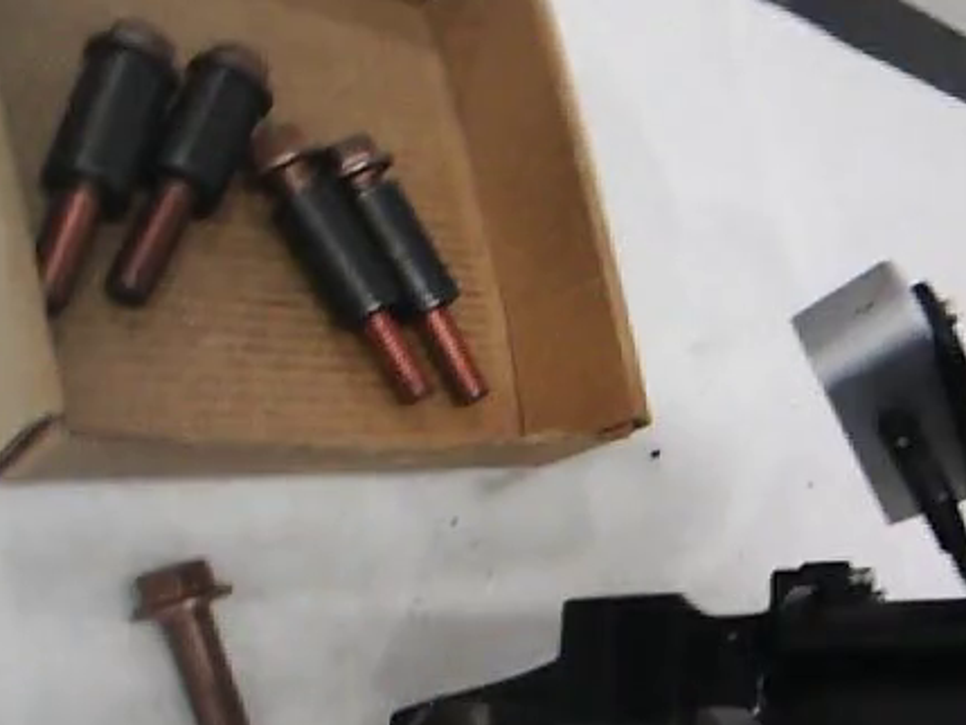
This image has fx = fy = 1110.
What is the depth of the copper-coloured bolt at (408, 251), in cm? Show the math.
Real size ≈ 7.3 cm
Opposite edges: (352, 138), (480, 396)
Apparent size = sqrt((480 - 352)^2 + (396 - 138)^2) = 288 px
Distance = focal length * real size / apparent size = 1110 * 7.3 / 288 = 28.1 cm
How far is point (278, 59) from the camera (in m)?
0.299
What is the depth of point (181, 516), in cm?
24.5
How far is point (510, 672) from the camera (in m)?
0.293
